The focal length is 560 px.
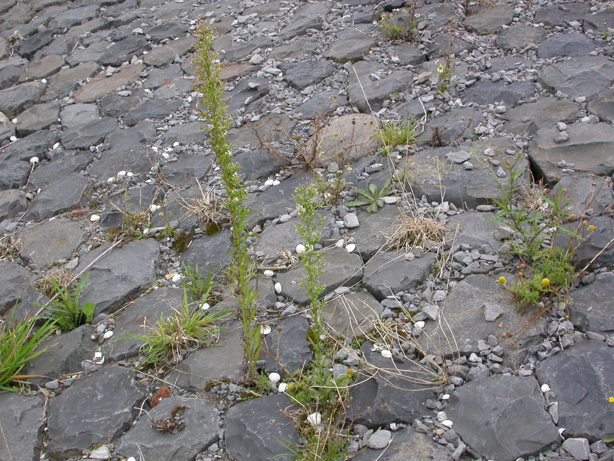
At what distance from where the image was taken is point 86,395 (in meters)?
2.46

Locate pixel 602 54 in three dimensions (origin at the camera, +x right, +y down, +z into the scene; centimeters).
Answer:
(204, -121, 388)

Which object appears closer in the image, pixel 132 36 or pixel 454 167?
pixel 454 167

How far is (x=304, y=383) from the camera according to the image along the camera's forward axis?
230cm

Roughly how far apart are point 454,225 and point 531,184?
0.50 m

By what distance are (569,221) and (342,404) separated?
4.57 feet

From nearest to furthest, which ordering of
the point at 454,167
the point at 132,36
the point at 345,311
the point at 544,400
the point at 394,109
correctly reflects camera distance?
the point at 544,400 < the point at 345,311 < the point at 454,167 < the point at 394,109 < the point at 132,36

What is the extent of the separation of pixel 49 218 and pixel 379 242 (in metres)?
2.10

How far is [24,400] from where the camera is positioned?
249 centimetres

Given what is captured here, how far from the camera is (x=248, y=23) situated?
5.37m

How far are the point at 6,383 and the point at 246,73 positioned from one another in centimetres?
297

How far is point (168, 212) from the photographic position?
3406 mm

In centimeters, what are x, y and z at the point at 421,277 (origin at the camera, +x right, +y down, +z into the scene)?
(55, 23, 269)

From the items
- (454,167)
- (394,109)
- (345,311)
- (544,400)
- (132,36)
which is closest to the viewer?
(544,400)

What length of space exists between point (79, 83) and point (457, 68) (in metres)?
3.25

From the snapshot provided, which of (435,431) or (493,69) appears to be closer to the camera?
(435,431)

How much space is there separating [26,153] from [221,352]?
2.57 meters

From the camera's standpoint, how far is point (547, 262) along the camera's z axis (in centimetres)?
249

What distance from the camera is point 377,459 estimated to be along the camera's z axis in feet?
6.74

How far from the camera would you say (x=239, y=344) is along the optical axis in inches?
102

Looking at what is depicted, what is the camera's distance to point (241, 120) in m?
4.07

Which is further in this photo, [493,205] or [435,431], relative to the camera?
[493,205]

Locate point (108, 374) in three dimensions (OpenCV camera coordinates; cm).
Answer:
(-89, 65, 253)
